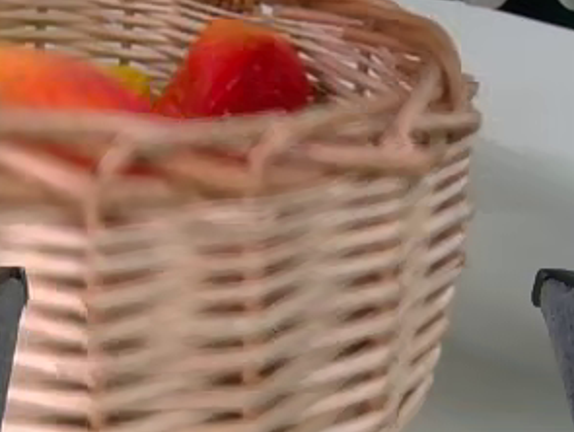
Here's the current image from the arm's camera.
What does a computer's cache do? It keeps recently or often used data close at hand so it can be reached faster.
Quick check: how far is the point at (395, 345) from the point at (413, 137), in mm? 57 mm
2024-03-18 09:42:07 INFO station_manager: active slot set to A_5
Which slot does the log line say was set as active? A_5
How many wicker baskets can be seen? There is one wicker basket.
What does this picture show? A light brown wicker basket holding red, orange and yellow fruit-like items stands on a pale surface, with dark gripper tips at the left and right edges.
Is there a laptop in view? No, there isn't.
In terms of depth, which comes first from the camera: the point at (395, 345) or the basket @ (98, 259)? The basket @ (98, 259)
Compared with the point at (164, 51), is the point at (4, 150) closer to the camera? Yes
